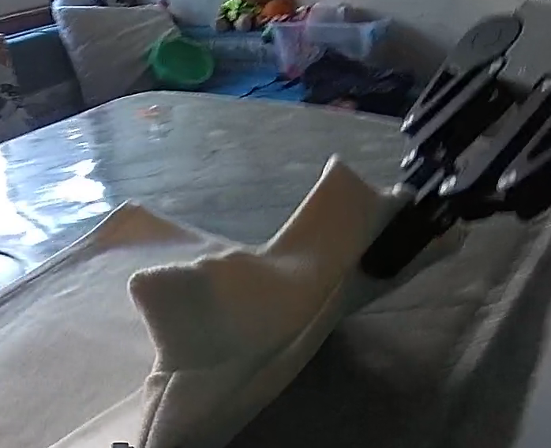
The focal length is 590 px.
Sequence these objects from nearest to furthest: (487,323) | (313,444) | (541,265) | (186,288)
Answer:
(186,288) → (313,444) → (487,323) → (541,265)

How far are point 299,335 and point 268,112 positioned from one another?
630 millimetres

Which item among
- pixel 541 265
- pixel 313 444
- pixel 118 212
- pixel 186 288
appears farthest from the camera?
pixel 118 212

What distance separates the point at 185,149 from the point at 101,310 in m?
0.343

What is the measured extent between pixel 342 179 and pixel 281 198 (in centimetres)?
28.2

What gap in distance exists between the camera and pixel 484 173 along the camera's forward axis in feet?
0.729

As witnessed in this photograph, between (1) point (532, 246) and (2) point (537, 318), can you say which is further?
(1) point (532, 246)

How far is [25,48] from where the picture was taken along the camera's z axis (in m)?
2.139

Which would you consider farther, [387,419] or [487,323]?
[487,323]

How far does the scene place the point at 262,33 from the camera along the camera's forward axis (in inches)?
97.25

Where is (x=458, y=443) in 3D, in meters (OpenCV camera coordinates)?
(0.096, 0.104, 0.269)

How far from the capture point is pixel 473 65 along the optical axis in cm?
27.3

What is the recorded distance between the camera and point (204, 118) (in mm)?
795

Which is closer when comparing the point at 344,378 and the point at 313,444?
the point at 313,444

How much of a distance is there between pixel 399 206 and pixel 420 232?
0.014 meters

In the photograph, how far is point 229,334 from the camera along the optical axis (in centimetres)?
17.5

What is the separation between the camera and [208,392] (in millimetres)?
160

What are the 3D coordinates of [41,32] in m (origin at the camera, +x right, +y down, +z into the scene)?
(-0.925, -0.826, 2.212)

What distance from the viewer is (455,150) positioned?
0.267 meters

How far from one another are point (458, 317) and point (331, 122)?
1.399 ft

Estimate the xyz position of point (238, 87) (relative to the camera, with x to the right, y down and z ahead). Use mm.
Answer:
(-133, -541, 2279)

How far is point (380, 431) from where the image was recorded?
0.889 feet

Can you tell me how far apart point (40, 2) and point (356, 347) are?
3.203 m
